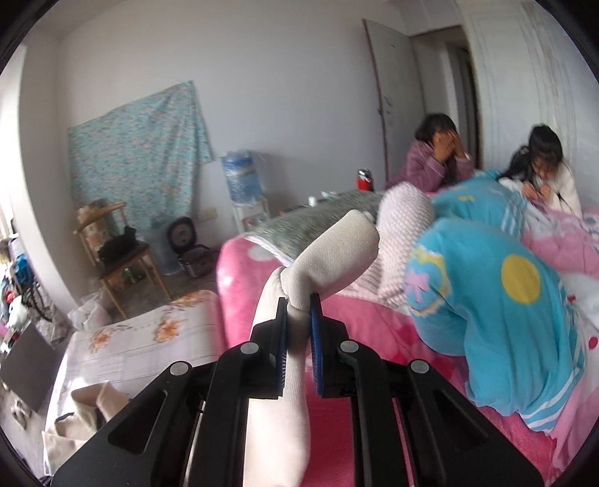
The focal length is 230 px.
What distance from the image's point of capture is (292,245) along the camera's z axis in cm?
56.7

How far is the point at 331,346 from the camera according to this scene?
80 millimetres

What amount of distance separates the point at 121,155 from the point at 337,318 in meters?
1.950

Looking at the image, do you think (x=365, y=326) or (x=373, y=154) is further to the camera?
(x=373, y=154)

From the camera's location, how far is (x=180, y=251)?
1.579 metres

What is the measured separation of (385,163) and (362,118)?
0.513 metres

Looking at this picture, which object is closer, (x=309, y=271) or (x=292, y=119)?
(x=309, y=271)

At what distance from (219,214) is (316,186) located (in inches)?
34.96

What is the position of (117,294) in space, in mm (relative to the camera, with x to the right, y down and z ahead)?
(-1369, 356, 1345)

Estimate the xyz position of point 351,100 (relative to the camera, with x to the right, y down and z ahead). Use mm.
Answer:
(510, -1373, 1792)

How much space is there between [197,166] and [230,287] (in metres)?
1.462

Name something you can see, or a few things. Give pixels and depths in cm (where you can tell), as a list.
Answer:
- blue patterned garment [505,292]
- wooden chair [130,261]: 110.3 cm
- pink blanket [359,322]: 39.4 cm

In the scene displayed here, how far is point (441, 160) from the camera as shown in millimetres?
922

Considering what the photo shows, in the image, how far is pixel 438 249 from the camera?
0.860 ft

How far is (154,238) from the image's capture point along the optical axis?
1490 mm

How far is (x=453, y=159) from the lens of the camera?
932mm

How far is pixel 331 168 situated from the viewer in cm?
200.9
